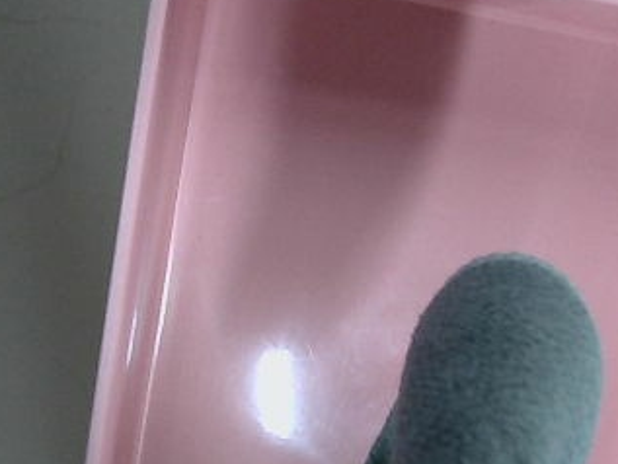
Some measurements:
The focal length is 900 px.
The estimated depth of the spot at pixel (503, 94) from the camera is 0.36 m.
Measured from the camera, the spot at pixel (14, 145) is 0.35 m away.
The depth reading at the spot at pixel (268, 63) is 0.35 m.
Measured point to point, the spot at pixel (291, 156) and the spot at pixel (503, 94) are 0.09 m apart.
